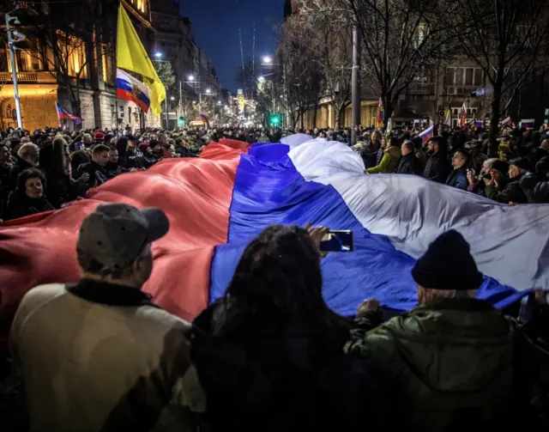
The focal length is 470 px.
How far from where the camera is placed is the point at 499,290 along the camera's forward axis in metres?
3.92

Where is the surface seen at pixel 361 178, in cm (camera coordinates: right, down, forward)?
(136, -59, 729)

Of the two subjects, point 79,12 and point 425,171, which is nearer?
point 425,171

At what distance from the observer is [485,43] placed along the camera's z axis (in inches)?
591

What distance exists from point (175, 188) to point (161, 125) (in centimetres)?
6288

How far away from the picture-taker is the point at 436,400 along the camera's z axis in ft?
5.70

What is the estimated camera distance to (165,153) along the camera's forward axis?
1262cm

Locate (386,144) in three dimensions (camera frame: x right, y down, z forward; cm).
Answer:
(276, -175, 1146)

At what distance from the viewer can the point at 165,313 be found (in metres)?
1.71

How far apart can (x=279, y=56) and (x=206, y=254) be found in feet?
142

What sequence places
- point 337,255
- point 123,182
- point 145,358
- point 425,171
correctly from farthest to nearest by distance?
point 425,171, point 123,182, point 337,255, point 145,358

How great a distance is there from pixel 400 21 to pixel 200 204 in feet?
41.2

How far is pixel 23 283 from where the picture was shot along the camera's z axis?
11.4ft

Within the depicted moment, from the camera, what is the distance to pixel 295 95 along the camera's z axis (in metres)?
40.6

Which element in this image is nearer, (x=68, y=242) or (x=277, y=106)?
(x=68, y=242)

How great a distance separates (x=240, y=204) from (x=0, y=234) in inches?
189

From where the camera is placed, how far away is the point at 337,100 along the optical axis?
28875 millimetres

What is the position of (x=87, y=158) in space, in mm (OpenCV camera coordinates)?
(-3320, -1023, 8281)

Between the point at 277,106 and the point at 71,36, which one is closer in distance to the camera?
the point at 71,36

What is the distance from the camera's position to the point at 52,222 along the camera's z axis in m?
4.58

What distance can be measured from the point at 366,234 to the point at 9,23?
22.7 metres

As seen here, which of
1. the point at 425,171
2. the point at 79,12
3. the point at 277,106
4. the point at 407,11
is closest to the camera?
the point at 425,171

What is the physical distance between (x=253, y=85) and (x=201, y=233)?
66726mm
